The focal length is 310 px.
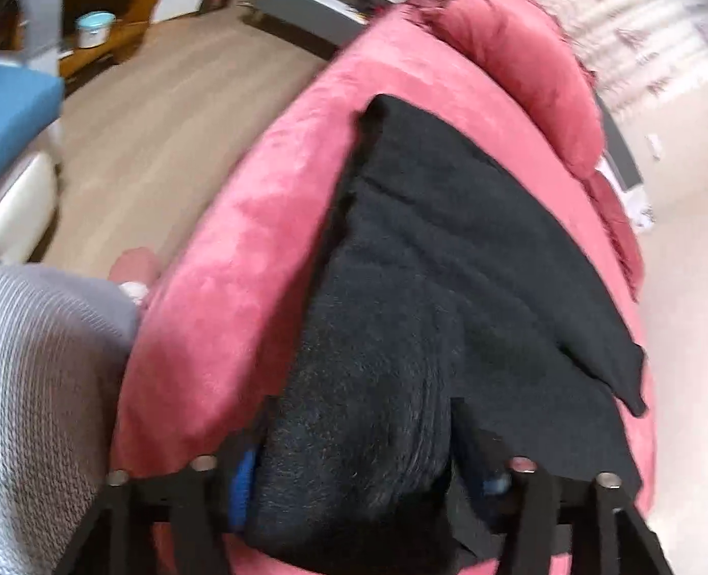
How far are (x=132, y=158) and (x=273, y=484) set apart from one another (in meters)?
0.805

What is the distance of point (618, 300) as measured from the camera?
0.665 m

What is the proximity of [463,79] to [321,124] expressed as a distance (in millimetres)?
479

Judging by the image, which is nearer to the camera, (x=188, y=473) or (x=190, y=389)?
(x=188, y=473)

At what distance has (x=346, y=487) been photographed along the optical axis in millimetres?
87

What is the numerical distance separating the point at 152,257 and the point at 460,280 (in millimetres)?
557

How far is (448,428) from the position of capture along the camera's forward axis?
9.9cm

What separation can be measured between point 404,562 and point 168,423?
0.105 metres

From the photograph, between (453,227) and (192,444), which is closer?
(192,444)

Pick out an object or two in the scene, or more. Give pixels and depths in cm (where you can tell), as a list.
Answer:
- pink bed [243,247]: 15.3 cm
- large black knit garment [447,290]
- pink pillow [518,59]
- blue-and-white chair [4,131]

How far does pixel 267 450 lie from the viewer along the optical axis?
86 millimetres

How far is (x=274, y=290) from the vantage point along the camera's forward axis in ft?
0.494

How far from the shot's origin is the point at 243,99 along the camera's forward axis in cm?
84.3

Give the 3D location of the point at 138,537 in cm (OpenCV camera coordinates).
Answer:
(-5.2, 5.6, 4.2)

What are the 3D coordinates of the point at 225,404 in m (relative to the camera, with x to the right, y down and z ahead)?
(-0.054, 0.048, 0.118)

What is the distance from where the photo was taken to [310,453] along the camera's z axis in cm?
9.1

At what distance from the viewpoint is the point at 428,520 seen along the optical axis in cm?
8.3
